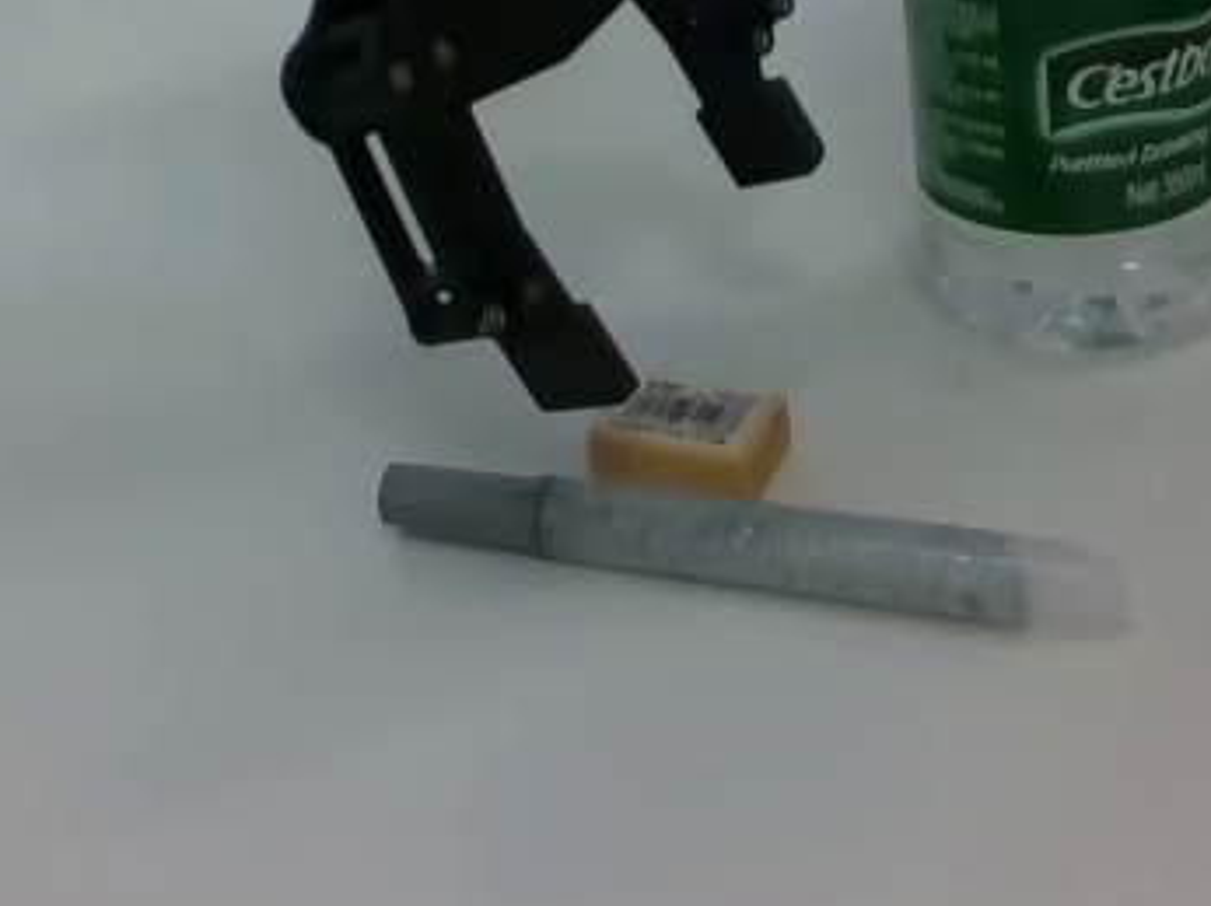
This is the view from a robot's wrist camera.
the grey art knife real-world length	5.2 inches
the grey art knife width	0.6 inches
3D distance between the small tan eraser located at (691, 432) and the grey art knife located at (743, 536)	1.1 inches
